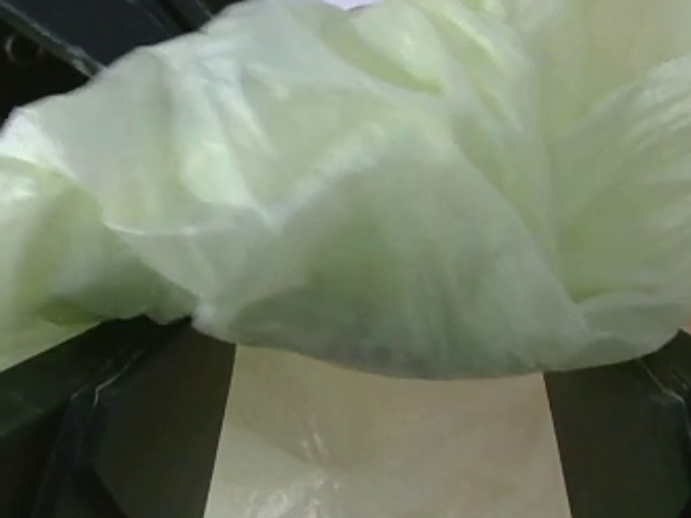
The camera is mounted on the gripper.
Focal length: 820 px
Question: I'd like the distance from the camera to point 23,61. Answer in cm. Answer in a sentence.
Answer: From the viewpoint of this photo, point 23,61 is 13 cm away.

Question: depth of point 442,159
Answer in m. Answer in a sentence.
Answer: The camera sees point 442,159 at a depth of 0.09 m.

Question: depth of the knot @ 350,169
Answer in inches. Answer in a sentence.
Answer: The knot @ 350,169 lies at roughly 3 in from the camera.

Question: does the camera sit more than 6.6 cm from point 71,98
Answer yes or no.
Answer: Yes

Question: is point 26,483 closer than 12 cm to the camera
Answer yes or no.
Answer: Yes

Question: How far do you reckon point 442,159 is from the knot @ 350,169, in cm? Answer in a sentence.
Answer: The estimated distance from the knot @ 350,169 to point 442,159 is 1 cm.

